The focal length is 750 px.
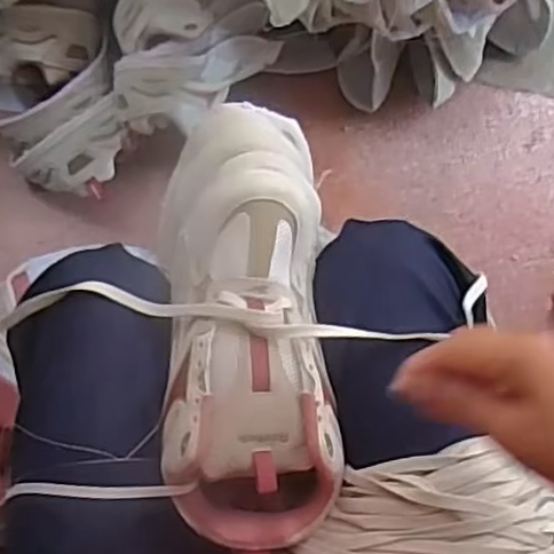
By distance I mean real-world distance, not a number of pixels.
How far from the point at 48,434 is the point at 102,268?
0.121 meters

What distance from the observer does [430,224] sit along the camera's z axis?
0.962 m

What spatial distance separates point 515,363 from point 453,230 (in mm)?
640

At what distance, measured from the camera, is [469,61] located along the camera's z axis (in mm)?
942

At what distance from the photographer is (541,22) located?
1031 millimetres

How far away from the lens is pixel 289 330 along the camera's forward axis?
448 millimetres

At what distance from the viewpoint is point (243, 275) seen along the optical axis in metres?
0.451

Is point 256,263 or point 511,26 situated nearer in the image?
point 256,263

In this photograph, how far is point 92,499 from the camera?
1.453 feet

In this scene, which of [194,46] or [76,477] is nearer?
[76,477]

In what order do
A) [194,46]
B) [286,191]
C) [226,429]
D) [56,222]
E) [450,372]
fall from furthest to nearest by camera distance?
[56,222], [194,46], [286,191], [226,429], [450,372]

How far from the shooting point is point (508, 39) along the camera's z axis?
3.443 ft

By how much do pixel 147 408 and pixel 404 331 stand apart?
16.4cm

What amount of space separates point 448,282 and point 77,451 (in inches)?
10.36

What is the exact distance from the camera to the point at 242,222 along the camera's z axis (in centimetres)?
45.6

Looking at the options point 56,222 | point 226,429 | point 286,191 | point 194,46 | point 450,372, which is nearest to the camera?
point 450,372

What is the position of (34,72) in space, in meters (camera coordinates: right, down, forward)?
(-0.285, -0.237, 0.898)

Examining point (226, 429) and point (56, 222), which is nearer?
point (226, 429)

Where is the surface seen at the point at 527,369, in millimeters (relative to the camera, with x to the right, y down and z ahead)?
(112, 42, 340)

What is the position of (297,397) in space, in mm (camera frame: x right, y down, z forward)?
(11, 71, 435)

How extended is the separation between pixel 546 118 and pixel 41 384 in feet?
2.582

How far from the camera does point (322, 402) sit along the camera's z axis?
1.456ft

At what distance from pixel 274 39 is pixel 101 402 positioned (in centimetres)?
64.6
